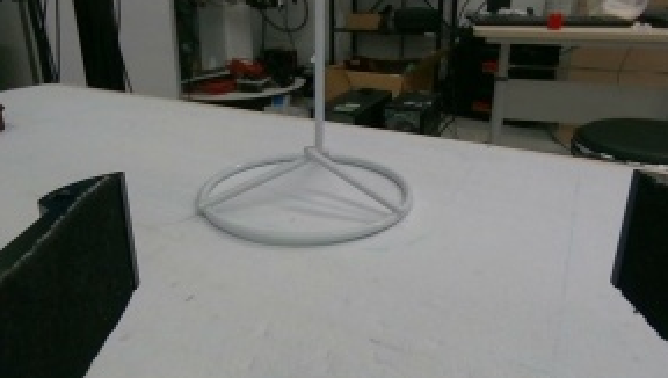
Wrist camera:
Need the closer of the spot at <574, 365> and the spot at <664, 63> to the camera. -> The spot at <574, 365>.
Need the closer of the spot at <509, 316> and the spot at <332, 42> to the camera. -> The spot at <509, 316>.
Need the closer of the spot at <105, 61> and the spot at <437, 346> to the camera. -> The spot at <437, 346>.
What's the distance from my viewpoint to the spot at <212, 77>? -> Approximately 3.19 metres.
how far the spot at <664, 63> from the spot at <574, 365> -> Approximately 2.33 metres.
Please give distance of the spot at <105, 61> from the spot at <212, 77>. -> Approximately 1.81 metres.
